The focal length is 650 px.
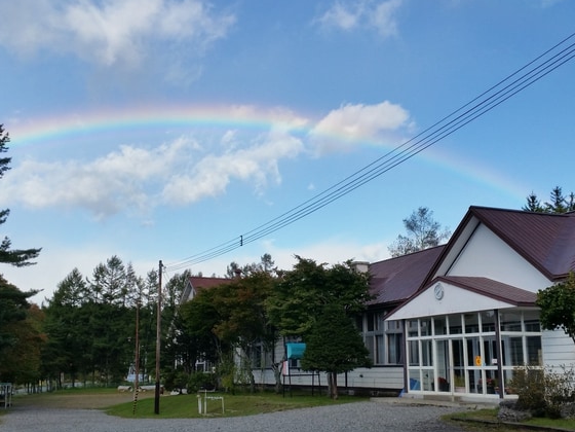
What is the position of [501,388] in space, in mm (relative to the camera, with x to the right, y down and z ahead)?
(6134, 4929, 18327)

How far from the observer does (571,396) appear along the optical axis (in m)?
14.3

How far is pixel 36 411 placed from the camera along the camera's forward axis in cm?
3422

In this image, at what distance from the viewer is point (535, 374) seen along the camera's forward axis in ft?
48.3

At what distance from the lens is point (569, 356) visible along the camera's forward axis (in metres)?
17.6

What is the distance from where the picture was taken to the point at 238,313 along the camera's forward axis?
3073cm

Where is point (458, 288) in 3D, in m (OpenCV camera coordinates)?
(5.38, 2.28, 20.26)

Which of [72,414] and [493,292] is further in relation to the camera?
[72,414]

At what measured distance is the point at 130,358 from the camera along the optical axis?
75561 mm

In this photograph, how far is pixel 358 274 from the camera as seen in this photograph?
89.2 ft

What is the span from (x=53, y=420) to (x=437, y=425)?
56.7 feet

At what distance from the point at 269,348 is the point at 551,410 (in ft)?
69.5

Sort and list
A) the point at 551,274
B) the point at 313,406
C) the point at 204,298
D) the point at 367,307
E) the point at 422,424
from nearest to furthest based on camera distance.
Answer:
the point at 422,424 → the point at 551,274 → the point at 313,406 → the point at 367,307 → the point at 204,298

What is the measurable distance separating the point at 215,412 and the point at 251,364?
867 centimetres

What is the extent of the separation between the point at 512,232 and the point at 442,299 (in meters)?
3.13

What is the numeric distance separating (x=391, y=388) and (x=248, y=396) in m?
7.40

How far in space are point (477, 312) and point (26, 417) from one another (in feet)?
68.7

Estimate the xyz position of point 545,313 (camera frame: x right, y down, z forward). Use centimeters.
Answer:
(559, 210, 1388)

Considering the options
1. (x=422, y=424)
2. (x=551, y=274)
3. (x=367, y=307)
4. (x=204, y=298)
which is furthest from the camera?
(x=204, y=298)

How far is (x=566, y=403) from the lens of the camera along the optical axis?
13730mm

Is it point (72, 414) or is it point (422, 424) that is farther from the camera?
point (72, 414)

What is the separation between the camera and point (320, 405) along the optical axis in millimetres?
22497

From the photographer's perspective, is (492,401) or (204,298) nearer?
(492,401)
